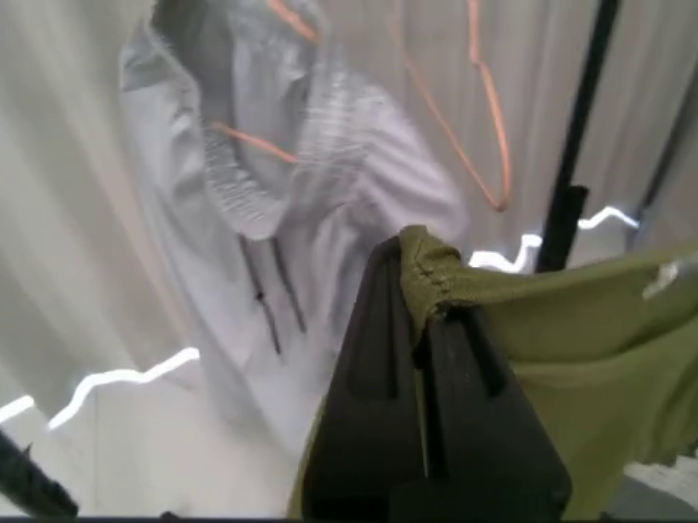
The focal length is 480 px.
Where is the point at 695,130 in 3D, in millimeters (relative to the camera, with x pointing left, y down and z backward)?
(-1038, -395, -1362)

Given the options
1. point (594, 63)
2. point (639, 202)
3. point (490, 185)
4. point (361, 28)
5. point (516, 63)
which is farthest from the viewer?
point (639, 202)

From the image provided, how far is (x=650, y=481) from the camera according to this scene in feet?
2.277

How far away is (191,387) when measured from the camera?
1.296m

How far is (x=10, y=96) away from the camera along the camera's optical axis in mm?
848

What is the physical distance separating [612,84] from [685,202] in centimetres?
46.4

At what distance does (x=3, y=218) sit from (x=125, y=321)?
0.370m

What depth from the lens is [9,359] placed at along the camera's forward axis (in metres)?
1.136

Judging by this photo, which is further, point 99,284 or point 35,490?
point 99,284

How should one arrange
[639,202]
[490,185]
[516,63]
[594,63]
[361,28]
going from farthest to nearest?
[639,202] → [490,185] → [516,63] → [361,28] → [594,63]

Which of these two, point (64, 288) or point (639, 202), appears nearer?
point (64, 288)

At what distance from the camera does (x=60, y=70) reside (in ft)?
2.792

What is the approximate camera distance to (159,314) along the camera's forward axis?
1.242m

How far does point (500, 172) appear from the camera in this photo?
137.9cm

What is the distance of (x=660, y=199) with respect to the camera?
1512 millimetres

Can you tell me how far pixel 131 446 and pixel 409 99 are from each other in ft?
3.559

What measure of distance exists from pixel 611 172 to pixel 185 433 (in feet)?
5.027

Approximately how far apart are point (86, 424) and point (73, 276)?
0.418 m

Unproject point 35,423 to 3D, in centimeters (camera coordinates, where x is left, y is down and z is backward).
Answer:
(81.5, 42.3, -124.1)

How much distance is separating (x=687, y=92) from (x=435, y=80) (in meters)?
0.902

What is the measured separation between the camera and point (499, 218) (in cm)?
149.3

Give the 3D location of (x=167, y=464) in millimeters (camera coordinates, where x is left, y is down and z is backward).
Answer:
(431, 484, -1130)

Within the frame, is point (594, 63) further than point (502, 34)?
No
